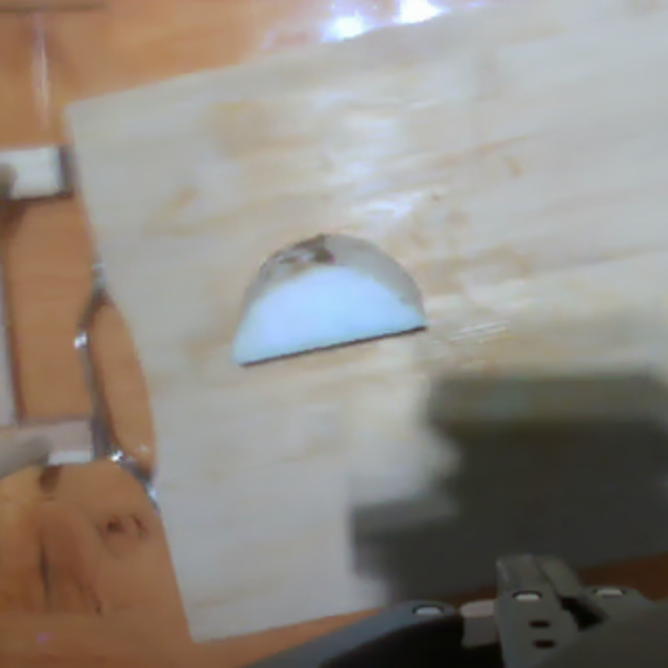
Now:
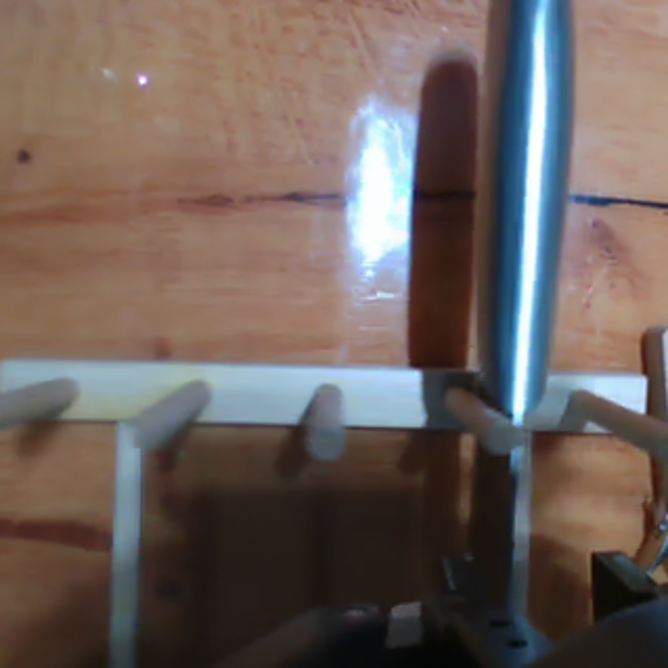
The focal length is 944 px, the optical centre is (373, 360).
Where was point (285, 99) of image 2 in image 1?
out of view
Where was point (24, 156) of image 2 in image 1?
out of view
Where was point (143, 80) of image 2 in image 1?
out of view
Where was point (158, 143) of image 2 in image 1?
out of view
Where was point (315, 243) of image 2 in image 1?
out of view
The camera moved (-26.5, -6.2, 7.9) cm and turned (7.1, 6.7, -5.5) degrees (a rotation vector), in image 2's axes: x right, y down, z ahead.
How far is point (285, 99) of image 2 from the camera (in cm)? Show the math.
Match in image 1: out of view, so can't triangulate
Depth by eye ≈ 32.5 cm
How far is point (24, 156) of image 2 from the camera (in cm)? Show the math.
Match in image 1: out of view, so can't triangulate
Depth by eye ≈ 32.1 cm
